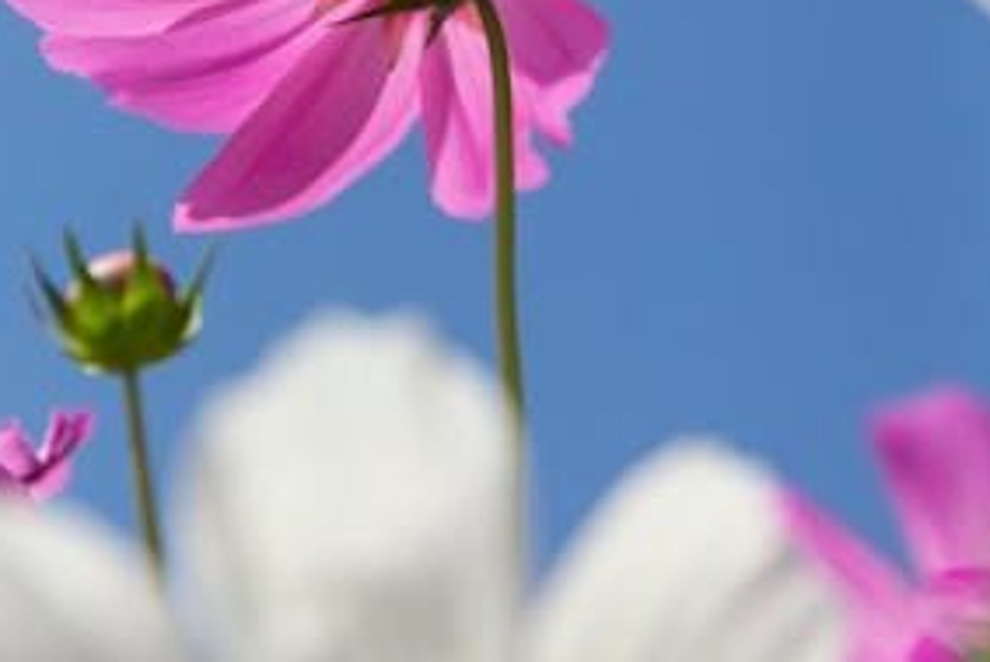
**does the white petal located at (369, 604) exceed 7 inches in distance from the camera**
Yes

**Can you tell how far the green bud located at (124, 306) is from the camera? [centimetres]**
45.7 centimetres

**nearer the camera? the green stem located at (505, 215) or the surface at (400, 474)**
The surface at (400, 474)

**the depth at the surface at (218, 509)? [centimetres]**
24.6 centimetres

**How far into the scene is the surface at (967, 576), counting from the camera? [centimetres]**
29.6 centimetres

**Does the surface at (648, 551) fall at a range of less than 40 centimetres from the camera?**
Yes

